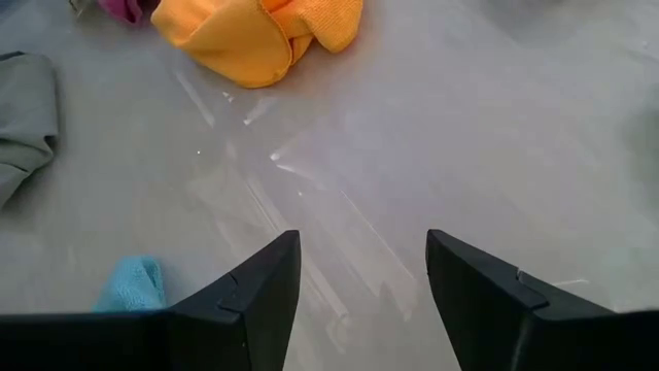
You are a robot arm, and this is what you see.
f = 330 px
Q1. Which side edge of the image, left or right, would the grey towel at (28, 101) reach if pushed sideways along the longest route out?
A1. right

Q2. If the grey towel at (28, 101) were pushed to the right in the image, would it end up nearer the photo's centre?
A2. yes

